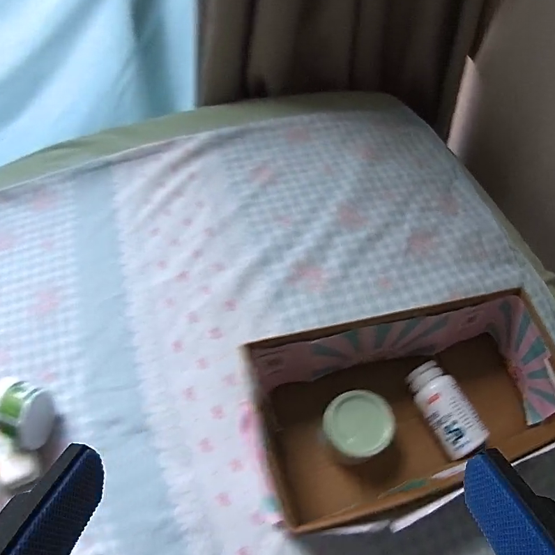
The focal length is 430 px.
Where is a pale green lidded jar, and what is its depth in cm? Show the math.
Pixel: (359, 426)
Edge pixels: (344, 392), (372, 456)
Size in pixels = √((372 − 344)² + (456 − 392)²) = 70 px
True size ≈ 6.9 cm
Depth = focal length × true size / size in pixels = 430 × 6.9 / 70 = 42.4 cm
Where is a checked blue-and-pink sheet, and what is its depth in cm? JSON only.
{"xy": [181, 250], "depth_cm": 55.7}
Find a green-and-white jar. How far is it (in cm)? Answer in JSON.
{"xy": [24, 412], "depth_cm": 38.0}
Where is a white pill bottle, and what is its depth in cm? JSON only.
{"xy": [446, 412], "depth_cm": 41.3}
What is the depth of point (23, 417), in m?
0.379
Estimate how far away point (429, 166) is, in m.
0.659
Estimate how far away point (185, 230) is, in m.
0.573
